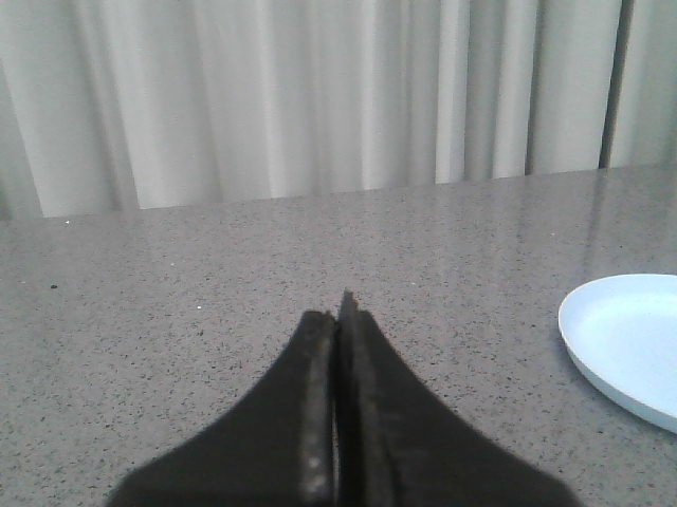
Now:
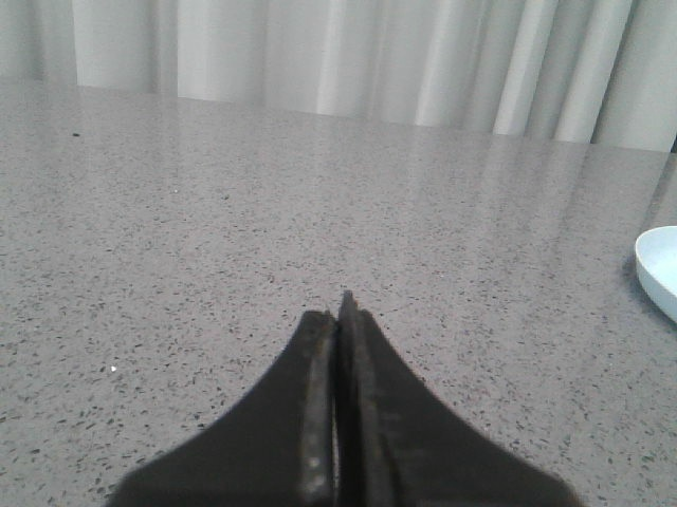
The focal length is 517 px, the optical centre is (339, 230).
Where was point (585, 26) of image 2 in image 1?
[497, 74]
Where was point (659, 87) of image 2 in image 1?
[575, 112]
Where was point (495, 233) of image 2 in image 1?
[444, 315]
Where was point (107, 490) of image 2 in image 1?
out of view
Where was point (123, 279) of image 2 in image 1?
[126, 456]
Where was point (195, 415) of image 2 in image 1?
out of view
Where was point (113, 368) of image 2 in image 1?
out of view
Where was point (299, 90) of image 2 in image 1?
[252, 179]
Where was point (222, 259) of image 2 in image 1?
[209, 409]
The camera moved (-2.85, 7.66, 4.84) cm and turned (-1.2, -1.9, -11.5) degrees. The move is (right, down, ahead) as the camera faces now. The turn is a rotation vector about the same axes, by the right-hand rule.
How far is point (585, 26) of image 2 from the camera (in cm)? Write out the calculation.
Match in image 1: (497, 74)
Lens distortion: small
Without the rotation = (497, 74) rotated by (1.2, 1.9, 11.5) degrees = (547, 97)
Shift in y = 97 − 26 = 71 px
Pixels from centre = 97 − 230 = -133 px
Depth = (focal length × move down − pixels from centre × move ahead) / shift = (517 × 7.66 − (-133) × 4.84) / 71 = (3960.22 − (-643.72)) / 71 = 4603.94 / 71 = 64.8 cm
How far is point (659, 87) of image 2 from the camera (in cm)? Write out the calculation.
Match in image 1: (575, 112)
Lens distortion: small
Without the rotation = (575, 112) rotated by (1.2, 1.9, 11.5) degrees = (617, 151)
Shift in y = 151 − 87 = 64 px
Pixels from centre = 151 − 230 = -79 px
Depth = (focal length × move down − pixels from centre × move ahead) / shift = (517 × 7.66 − (-79) × 4.84) / 64 = (3960.22 − (-382.36)) / 64 = 4342.58 / 64 = 67.9 cm
